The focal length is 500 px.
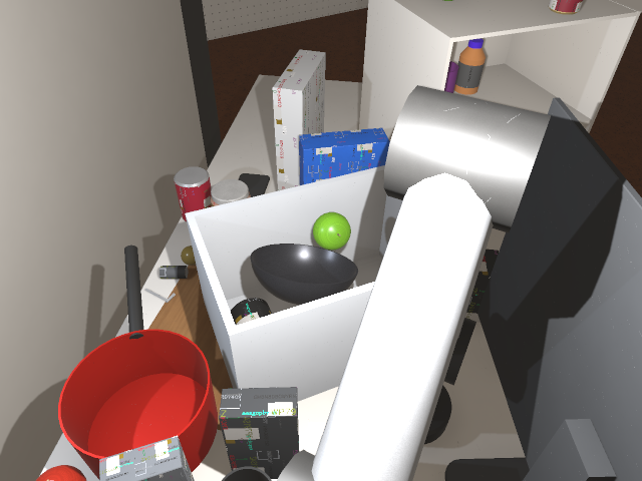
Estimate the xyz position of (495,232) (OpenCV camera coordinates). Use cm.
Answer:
(38.6, -1.7, 111.4)

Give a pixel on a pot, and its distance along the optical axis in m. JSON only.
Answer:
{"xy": [139, 390], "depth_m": 0.811}

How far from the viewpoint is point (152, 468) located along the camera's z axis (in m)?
0.552

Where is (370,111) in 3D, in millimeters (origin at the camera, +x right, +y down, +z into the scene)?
(112, -290, 1131)

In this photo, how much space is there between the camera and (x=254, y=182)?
4.019 ft

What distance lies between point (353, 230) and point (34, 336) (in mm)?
700

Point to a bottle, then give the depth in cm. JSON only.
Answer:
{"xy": [470, 67], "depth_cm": 107.9}

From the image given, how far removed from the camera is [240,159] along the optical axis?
4.307 feet

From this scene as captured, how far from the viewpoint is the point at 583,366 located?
1.652ft

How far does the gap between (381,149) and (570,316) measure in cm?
54.7

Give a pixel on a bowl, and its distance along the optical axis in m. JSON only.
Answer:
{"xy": [303, 271], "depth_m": 0.874}

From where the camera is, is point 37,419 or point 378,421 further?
point 37,419

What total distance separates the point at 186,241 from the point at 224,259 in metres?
0.231

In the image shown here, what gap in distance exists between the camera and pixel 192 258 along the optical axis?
3.283 ft

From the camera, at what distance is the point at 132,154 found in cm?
138.3

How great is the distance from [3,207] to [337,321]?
0.665 metres

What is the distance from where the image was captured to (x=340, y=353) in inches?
30.04

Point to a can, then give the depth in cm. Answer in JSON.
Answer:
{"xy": [193, 189], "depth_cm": 105.1}

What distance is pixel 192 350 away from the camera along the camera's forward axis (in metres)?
0.760

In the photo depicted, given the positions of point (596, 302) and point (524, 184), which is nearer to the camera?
point (524, 184)

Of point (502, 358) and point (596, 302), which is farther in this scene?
point (502, 358)
